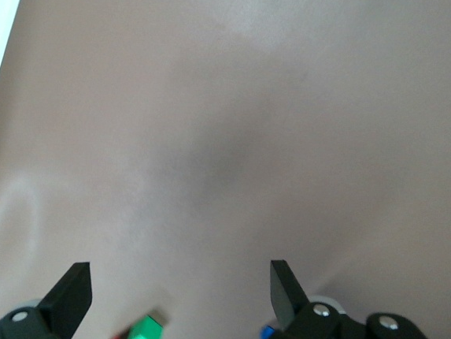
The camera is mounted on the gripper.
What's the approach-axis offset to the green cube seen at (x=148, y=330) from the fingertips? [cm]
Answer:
approx. 27.1 cm
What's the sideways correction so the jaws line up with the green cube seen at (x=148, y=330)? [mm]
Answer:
67 mm to the left
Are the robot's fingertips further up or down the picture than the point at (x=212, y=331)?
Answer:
up
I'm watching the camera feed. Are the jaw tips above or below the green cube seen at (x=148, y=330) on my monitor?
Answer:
above
